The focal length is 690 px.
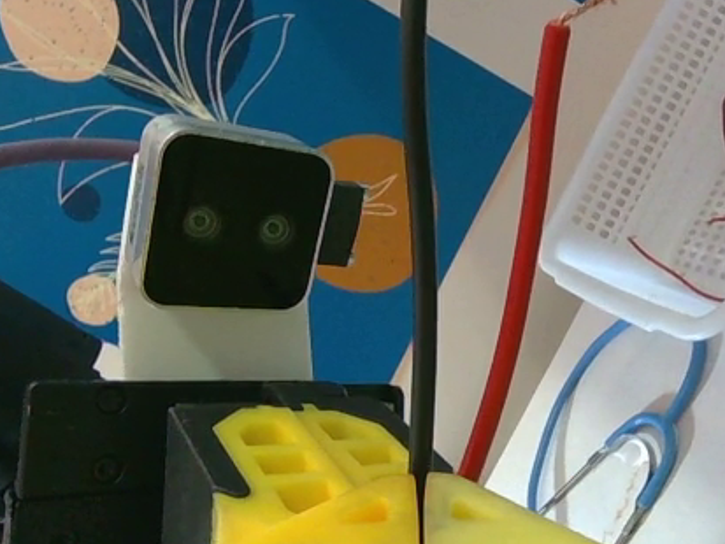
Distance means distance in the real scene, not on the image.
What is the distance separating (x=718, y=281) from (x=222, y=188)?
47.3 centimetres

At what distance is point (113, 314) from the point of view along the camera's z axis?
691mm

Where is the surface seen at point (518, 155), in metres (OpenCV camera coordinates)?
(0.165, -0.123, 0.718)

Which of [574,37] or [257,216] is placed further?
[574,37]

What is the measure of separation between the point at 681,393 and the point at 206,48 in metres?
0.514

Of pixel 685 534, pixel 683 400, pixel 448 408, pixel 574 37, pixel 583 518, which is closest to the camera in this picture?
pixel 685 534

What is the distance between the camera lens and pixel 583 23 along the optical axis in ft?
2.303

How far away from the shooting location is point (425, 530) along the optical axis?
2.96 inches

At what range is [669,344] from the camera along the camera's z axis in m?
0.547

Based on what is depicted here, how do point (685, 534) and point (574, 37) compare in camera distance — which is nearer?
point (685, 534)

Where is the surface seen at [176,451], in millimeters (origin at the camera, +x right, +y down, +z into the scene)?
(-36, 35, 137)

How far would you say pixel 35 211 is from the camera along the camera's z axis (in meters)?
0.663

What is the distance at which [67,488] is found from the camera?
0.149 meters

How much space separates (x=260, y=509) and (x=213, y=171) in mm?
76

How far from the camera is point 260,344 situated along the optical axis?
0.176 meters

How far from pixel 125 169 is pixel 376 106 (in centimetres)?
24.8

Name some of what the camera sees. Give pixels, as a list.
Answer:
- black wire (418, 230)

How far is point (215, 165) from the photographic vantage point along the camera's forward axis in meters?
0.155
